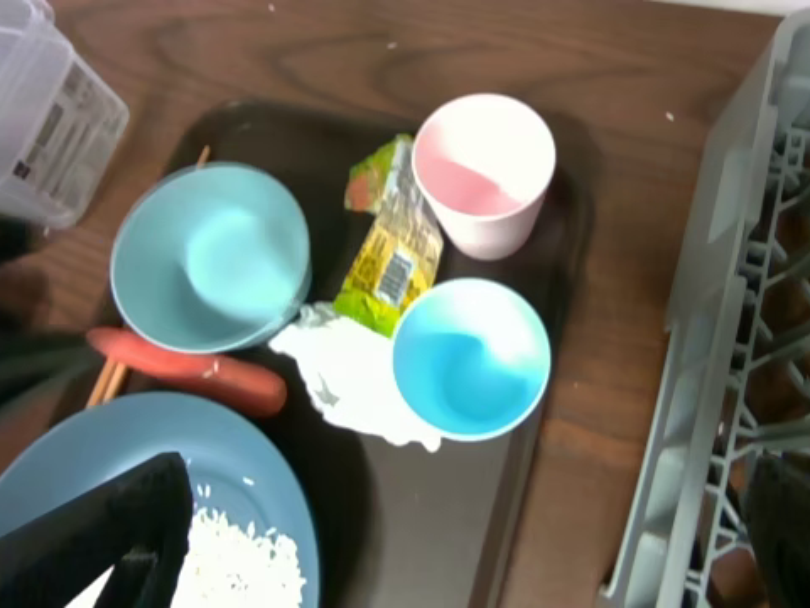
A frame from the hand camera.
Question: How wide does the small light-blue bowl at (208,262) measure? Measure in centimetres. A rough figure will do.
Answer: 11 cm

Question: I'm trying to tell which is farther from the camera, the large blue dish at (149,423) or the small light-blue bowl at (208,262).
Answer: The small light-blue bowl

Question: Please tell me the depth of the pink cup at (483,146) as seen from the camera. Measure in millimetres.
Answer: 320 mm

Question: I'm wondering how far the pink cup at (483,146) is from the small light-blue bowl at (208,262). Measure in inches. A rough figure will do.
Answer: 8 in

